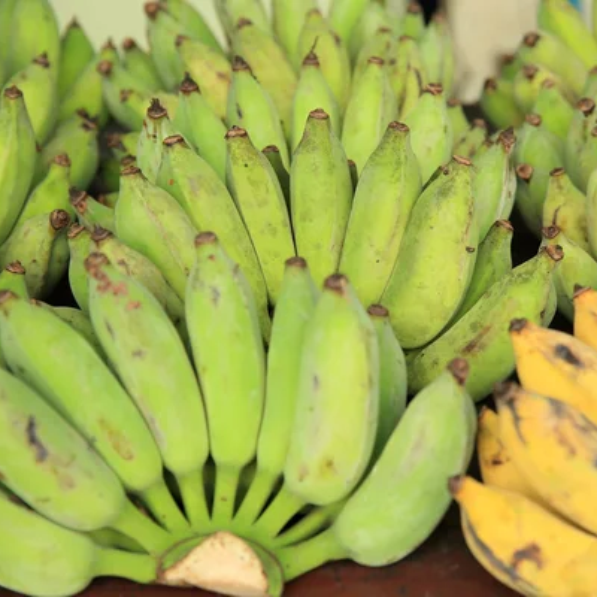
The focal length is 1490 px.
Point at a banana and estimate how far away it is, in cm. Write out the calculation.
Location: (226, 363)
Opposite edges: (214, 235), (229, 521)
Apparent size = √((229 - 214)² + (521 - 235)²) = 286 px
Actual size ≈ 13.0 cm
Depth = focal length · actual size / apparent size = 1490 · 13.0 / 286 = 67.7 cm
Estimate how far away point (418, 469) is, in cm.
65.4
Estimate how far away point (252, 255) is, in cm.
75.0
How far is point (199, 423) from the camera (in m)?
0.677
